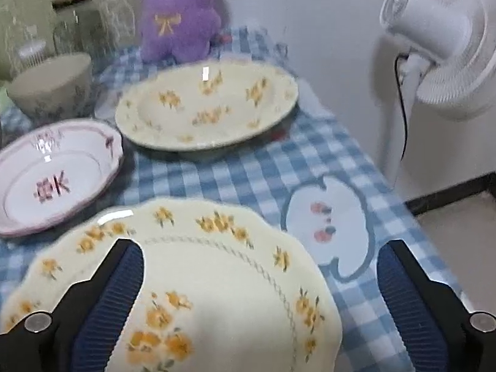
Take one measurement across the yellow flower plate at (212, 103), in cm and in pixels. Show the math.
True span ~ 20.0 cm
Edges: (116, 123), (297, 87)
Span in pixels = sqrt((297 - 116)**2 + (123 - 87)**2) = 185 px
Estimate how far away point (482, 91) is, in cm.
54.7
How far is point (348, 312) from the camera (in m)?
0.225
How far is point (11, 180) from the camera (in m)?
0.349
